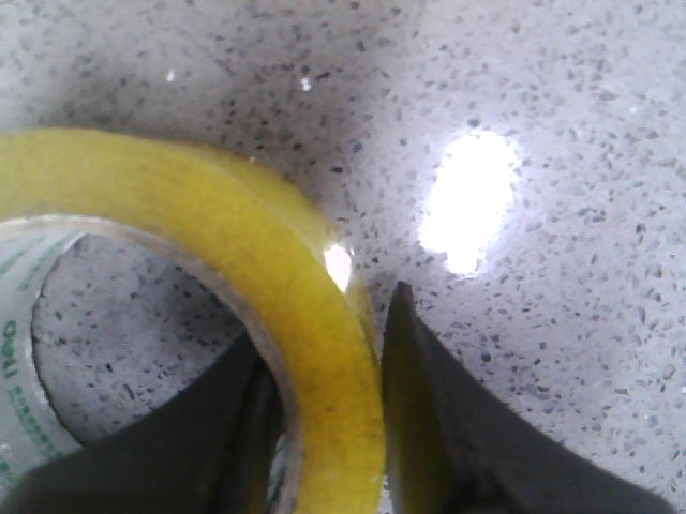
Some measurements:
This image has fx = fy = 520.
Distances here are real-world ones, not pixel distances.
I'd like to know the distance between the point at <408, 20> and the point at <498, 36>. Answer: Approximately 22 millimetres
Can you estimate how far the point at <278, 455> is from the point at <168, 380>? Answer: Approximately 56 millimetres
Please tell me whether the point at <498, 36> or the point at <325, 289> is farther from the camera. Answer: The point at <498, 36>
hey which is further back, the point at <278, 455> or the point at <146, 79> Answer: The point at <146, 79>
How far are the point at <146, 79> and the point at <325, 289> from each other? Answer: Approximately 81 millimetres
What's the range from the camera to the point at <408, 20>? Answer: Approximately 130 millimetres
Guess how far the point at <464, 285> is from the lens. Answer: Approximately 137 millimetres
